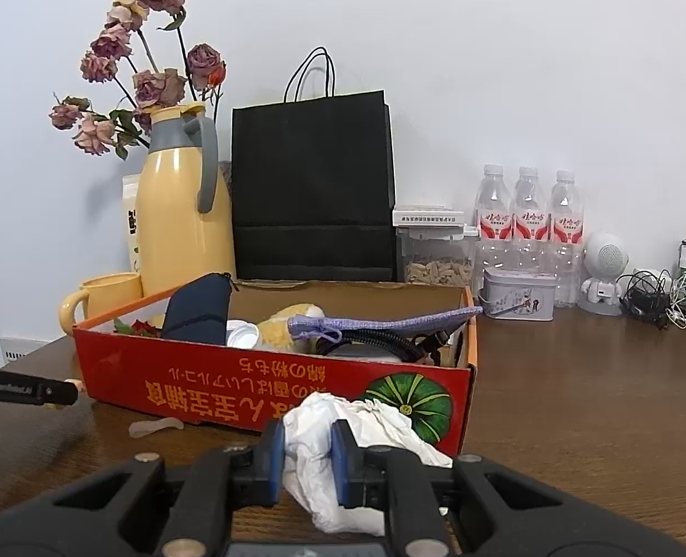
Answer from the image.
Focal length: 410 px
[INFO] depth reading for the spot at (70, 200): 84.1 centimeters
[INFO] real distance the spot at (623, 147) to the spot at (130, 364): 80.2 centimeters
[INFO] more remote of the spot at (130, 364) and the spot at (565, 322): the spot at (565, 322)
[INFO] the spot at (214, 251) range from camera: 53.7 centimeters
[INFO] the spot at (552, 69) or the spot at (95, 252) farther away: the spot at (95, 252)
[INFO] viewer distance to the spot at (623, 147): 59.3 centimeters
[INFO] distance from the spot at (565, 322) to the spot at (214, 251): 50.6 centimeters
